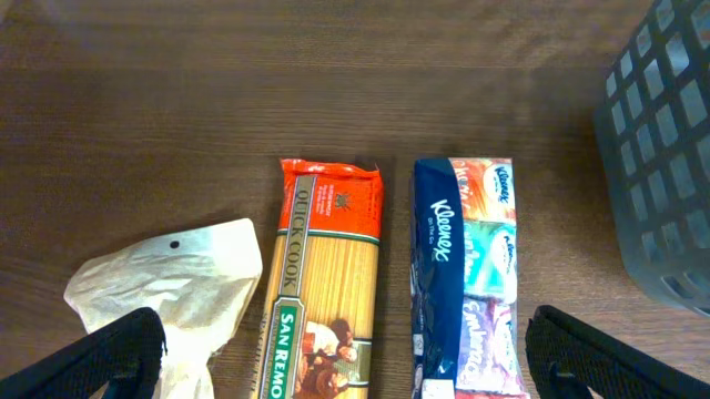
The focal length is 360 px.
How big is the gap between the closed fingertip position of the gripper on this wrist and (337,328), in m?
0.17

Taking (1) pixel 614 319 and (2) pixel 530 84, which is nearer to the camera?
(1) pixel 614 319

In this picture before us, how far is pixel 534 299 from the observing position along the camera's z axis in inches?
11.30

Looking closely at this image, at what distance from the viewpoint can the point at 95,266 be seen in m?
0.29

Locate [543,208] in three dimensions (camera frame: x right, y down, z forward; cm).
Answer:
(16.5, 0.7, 31.4)

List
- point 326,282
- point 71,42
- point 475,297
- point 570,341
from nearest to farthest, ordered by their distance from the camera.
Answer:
point 570,341, point 475,297, point 326,282, point 71,42

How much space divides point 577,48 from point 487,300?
307 mm

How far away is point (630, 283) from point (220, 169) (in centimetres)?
37.2

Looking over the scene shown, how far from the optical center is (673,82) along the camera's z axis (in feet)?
0.73

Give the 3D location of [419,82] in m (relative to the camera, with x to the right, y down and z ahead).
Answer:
(0.067, -0.122, 0.373)

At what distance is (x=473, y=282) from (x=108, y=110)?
40.8 centimetres

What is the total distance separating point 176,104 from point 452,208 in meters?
0.31

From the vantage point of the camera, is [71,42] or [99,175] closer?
[99,175]

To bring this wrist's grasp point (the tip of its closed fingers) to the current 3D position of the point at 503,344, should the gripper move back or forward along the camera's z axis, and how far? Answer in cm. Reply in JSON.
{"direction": "forward", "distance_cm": 12.2}

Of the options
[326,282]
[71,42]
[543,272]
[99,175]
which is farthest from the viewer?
[71,42]

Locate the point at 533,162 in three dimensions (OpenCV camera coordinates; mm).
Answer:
(164, -35, 331)

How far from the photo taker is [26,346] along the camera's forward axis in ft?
0.99

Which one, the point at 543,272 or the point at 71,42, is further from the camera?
the point at 71,42

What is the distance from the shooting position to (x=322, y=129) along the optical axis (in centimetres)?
36.0

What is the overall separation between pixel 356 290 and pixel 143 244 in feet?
0.63

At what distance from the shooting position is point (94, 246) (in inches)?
13.01

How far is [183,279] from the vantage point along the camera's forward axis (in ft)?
0.93

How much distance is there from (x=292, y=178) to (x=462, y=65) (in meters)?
0.22

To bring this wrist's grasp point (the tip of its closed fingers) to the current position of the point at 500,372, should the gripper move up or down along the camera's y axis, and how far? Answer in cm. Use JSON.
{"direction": "down", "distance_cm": 6.9}

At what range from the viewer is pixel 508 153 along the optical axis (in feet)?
1.10

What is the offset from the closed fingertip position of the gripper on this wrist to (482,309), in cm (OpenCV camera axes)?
(8.1, 3.5, 13.0)

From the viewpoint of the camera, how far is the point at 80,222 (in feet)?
1.12
